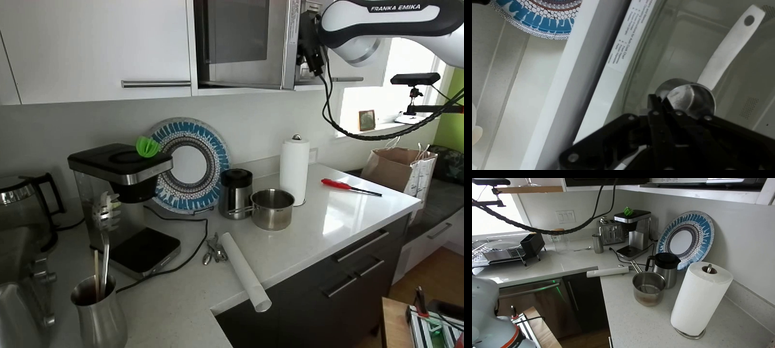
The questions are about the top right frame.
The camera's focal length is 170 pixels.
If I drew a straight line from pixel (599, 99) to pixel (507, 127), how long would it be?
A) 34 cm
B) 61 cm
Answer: B
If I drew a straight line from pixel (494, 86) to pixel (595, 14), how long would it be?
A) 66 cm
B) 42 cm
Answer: A
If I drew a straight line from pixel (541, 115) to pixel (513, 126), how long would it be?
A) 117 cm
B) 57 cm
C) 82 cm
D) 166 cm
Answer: B
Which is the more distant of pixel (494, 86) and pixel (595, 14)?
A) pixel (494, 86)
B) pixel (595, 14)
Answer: A
